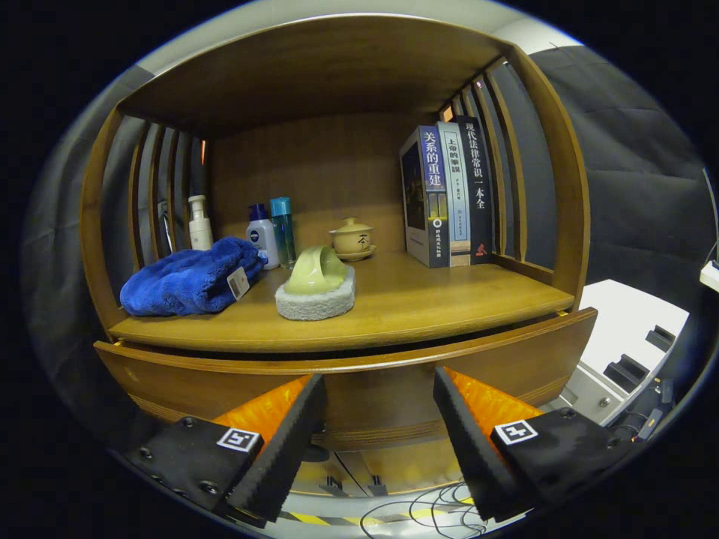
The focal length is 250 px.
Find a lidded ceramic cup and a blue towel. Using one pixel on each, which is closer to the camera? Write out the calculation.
Lidded ceramic cup: pixel (353, 239), depth ≈ 44.4 cm
Blue towel: pixel (188, 279), depth ≈ 20.9 cm
Depths: 20.9 < 44.4
Answer: blue towel
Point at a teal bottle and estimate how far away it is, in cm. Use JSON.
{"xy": [283, 229], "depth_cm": 43.2}
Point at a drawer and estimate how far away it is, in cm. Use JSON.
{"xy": [368, 378], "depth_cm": 13.3}
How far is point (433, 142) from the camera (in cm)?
30.5
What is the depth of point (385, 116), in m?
0.452
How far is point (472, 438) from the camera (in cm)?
6.7
